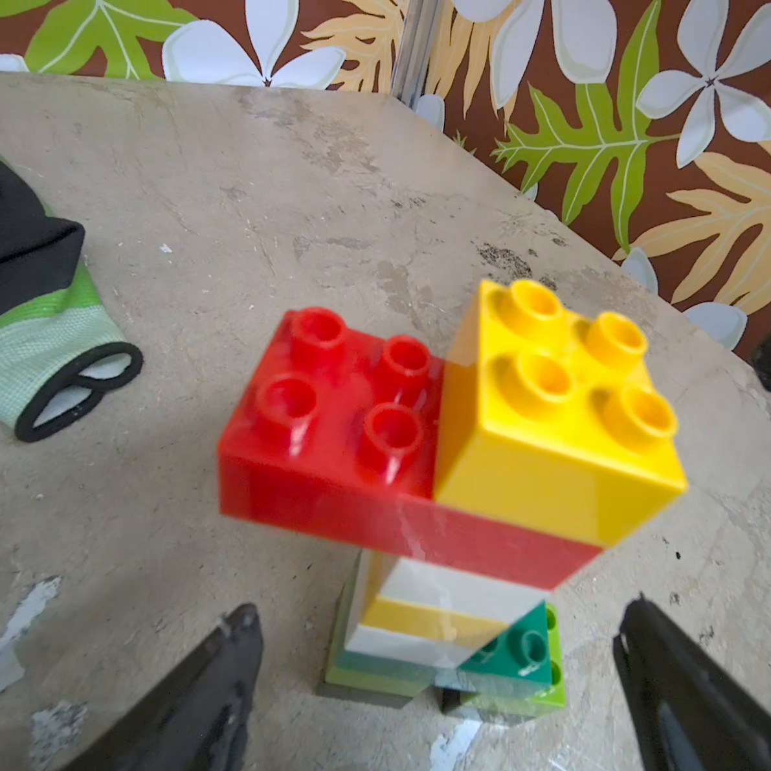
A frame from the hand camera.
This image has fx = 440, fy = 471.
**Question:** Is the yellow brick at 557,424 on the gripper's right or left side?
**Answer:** In this image, the yellow brick at 557,424 sits on the gripper's right.

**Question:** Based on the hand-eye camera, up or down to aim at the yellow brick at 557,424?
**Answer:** In the wrist camera image, pointing straight at the yellow brick at 557,424 requires the gripper to move up.

